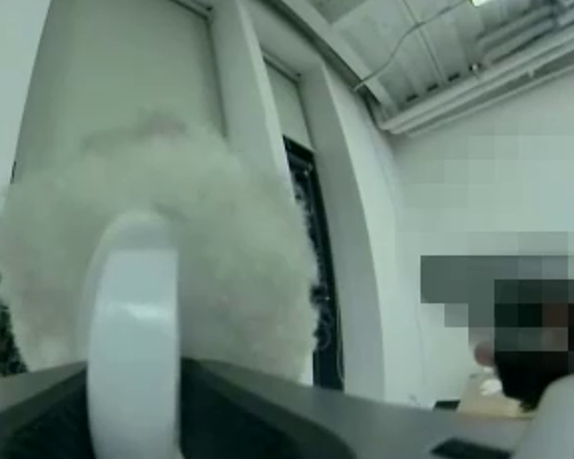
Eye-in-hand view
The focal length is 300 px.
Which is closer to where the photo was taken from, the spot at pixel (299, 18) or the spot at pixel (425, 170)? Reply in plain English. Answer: The nearer to the camera, of the spot at pixel (299, 18) and the spot at pixel (425, 170), is the spot at pixel (299, 18).
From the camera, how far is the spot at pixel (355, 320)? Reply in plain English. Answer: From where the picture was taken, the spot at pixel (355, 320) is about 1.70 meters away.
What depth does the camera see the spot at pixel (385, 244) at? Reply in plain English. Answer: Seen from the camera, the spot at pixel (385, 244) lies at a depth of 1.96 meters.
